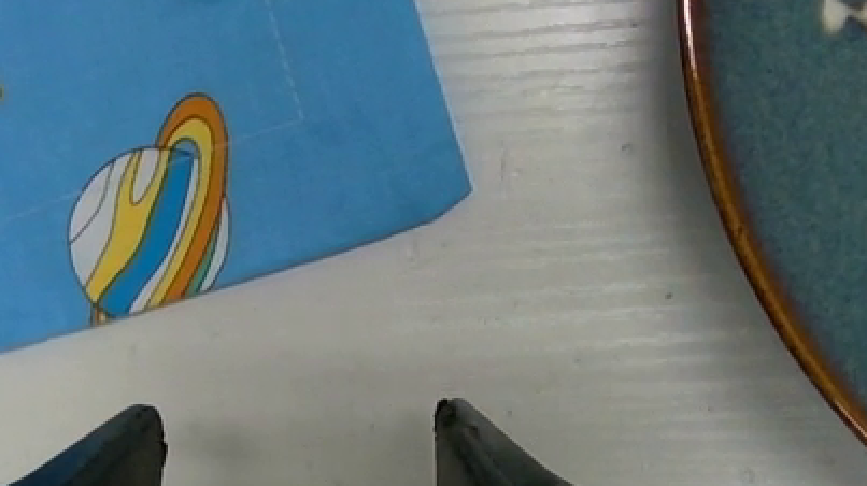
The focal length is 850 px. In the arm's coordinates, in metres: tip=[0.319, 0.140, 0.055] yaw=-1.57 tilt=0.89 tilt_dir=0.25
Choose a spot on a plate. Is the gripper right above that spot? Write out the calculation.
Plate: pixel (861, 72)
Where the gripper would land: (344, 401)
Error right in the image ≈ 0.091 m
Error up in the image ≈ 0.057 m
Image right, in the arm's axes = (cos(yaw), sin(yaw)) = (cos(-1.57), sin(-1.57)) = (0.001, -1.000)
Image up, in the arm's axes = (-sin(yaw), cos(yaw)) = (1.000, 0.001)
Move = error right × image right + error up × image up = 0.091 × (0.001, -1.000) + 0.057 × (1.000, 0.001) = (0.057, -0.091) m
Target = tip + move = (0.319, 0.140) + (0.057, -0.091) = (0.376, 0.049) m
Distance to move = √(0.057² + (-0.091)²) = 0.107 m
Lined up (within 0.02 m)? 0.107 ≥ 0.02, so no
